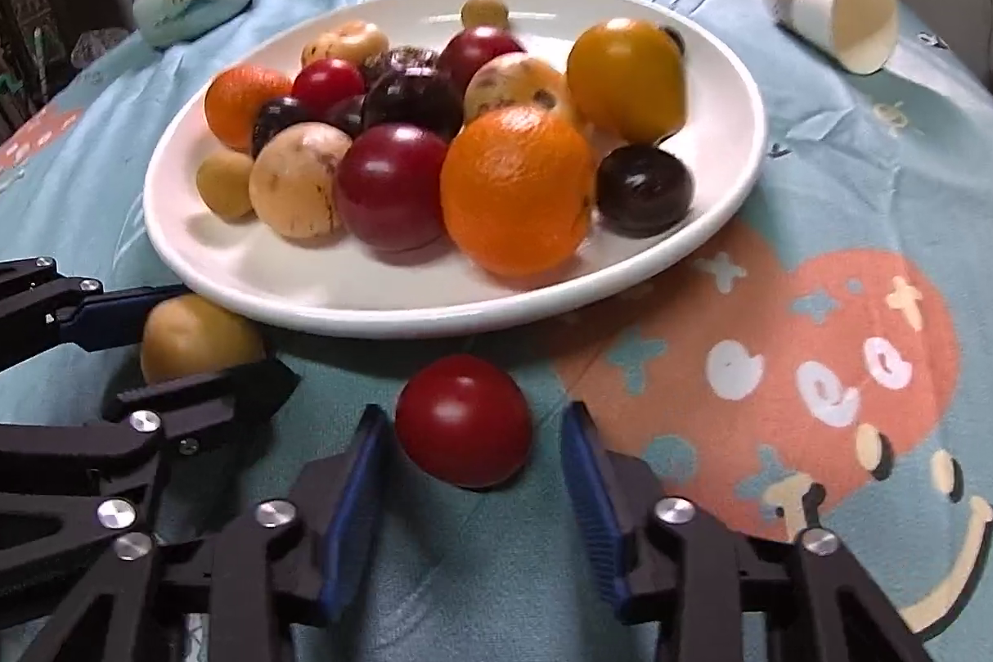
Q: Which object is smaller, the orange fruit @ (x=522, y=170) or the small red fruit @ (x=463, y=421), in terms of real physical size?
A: The small red fruit
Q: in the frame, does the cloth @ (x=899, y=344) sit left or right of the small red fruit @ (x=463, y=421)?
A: Right
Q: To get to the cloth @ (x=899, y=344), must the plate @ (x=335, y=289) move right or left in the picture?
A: Right
